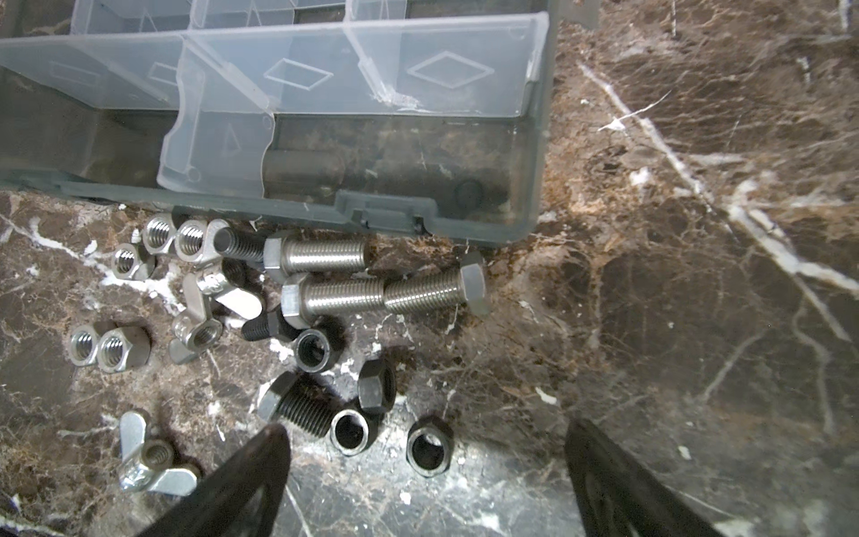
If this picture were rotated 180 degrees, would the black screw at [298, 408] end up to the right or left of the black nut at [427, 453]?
Right.
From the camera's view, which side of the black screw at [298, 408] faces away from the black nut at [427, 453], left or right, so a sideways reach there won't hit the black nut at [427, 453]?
Left.
